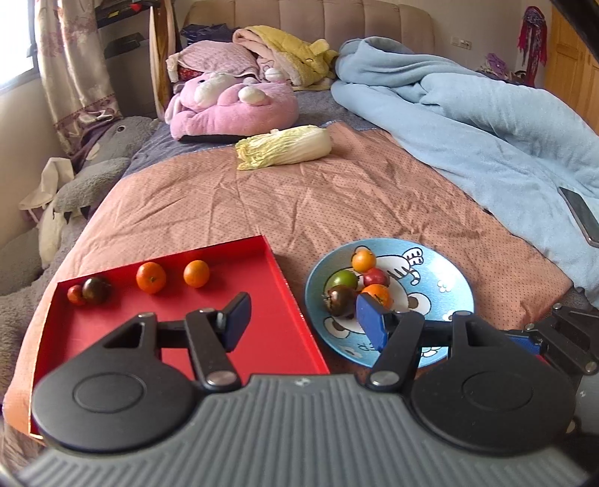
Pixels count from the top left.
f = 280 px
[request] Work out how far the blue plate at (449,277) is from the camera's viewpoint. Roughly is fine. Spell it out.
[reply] Thirty-three centimetres.
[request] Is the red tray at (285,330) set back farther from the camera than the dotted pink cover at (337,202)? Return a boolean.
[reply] False
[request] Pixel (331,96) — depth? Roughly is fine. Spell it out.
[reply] One hundred eleven centimetres.
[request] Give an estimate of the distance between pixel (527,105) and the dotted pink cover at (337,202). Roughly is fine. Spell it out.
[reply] Forty-nine centimetres.
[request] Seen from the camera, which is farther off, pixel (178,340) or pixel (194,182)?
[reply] Pixel (194,182).
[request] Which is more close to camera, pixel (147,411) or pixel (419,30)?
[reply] Pixel (147,411).
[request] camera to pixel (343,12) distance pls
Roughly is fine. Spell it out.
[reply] One hundred fifty-four centimetres.
